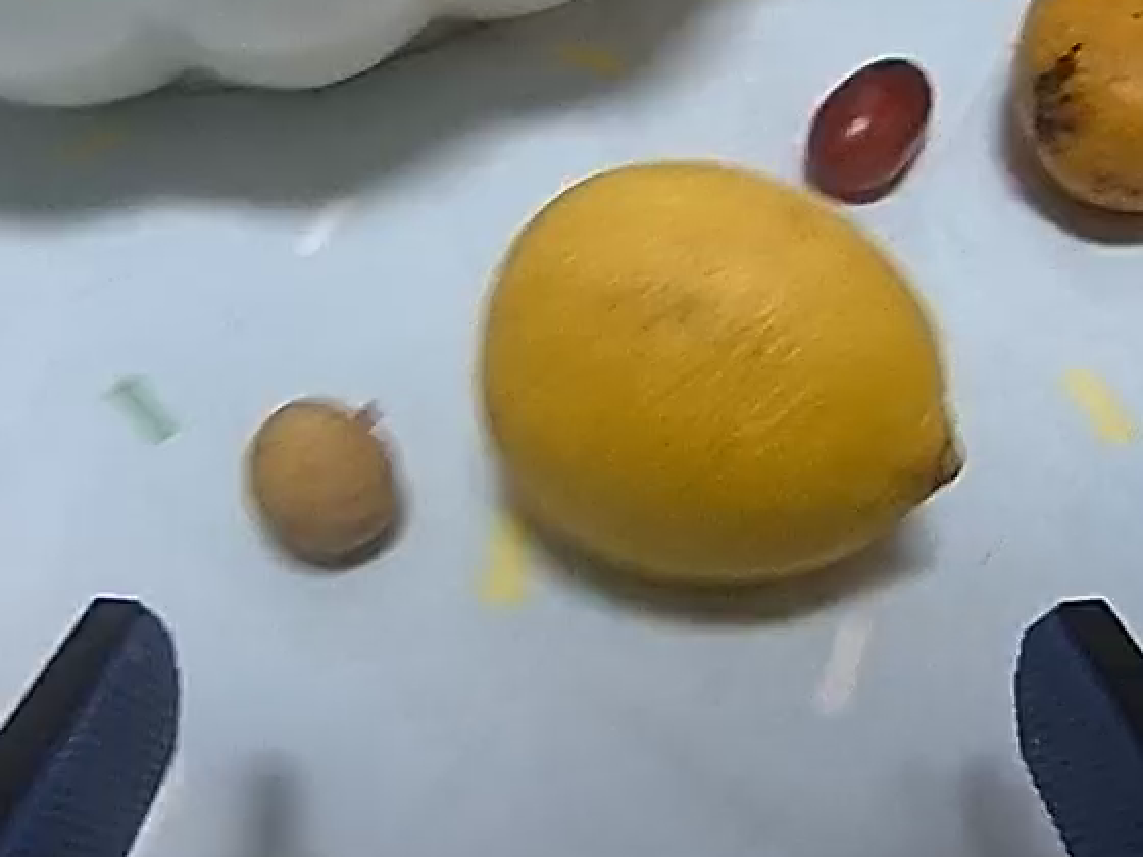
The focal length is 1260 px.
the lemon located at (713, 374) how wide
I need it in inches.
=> 2.2 in.
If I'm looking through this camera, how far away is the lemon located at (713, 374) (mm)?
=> 141 mm.
